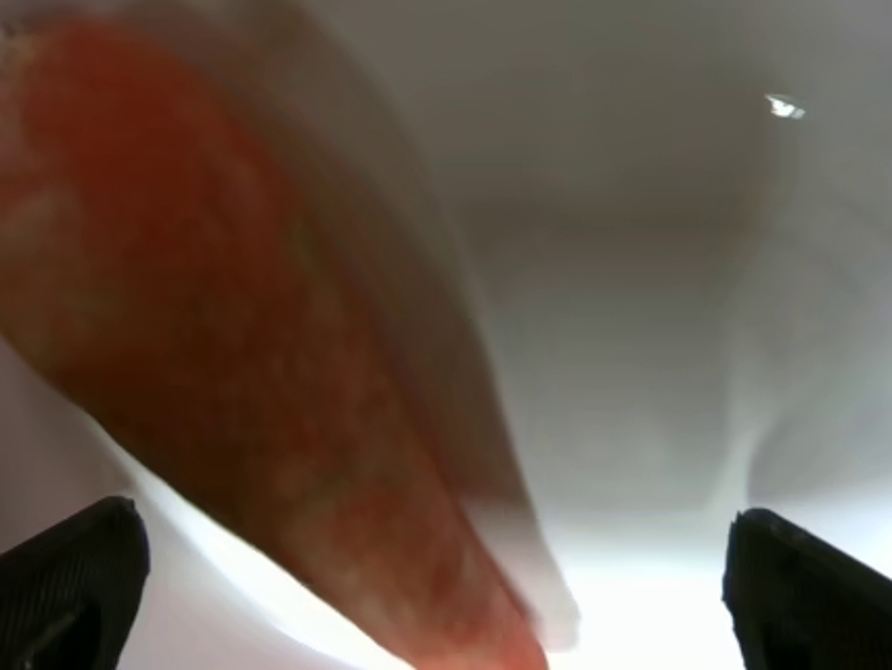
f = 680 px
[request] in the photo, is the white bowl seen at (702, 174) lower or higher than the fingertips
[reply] higher
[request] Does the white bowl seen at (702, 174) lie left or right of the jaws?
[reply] right
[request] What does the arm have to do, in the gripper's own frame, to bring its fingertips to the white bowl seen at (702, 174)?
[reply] 0.032 m right, then 0.050 m up, then 0.008 m forward
